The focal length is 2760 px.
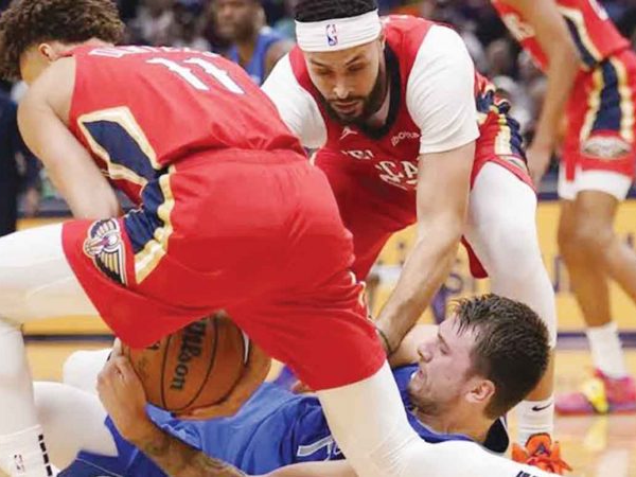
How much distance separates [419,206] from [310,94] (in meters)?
0.59

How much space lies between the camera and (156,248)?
19.7 ft

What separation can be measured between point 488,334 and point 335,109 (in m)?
1.19

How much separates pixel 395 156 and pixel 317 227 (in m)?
2.20

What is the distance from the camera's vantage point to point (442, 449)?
6.59m

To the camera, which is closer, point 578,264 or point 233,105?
point 233,105

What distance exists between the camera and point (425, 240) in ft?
25.3

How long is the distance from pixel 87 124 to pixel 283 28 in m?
15.7

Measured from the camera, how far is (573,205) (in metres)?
11.8

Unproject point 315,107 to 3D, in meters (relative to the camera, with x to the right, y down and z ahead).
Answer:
(-0.01, -0.39, 8.24)

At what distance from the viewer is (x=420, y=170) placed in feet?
26.0

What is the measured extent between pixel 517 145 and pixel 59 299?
9.81 feet

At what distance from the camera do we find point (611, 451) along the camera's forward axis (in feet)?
32.1

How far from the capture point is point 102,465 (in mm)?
6876

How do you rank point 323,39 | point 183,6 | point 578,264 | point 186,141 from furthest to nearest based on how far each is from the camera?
point 183,6 → point 578,264 → point 323,39 → point 186,141

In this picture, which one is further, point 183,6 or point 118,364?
point 183,6

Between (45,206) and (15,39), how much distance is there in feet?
37.1

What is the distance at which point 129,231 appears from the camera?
20.0 feet

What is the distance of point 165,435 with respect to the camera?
675 centimetres

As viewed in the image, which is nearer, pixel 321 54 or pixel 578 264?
pixel 321 54

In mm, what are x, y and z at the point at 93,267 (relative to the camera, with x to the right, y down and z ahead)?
(-496, 64, 6101)

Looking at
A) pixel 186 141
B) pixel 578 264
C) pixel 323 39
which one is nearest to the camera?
pixel 186 141

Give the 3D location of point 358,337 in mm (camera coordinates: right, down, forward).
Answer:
(95, 231, 6436)
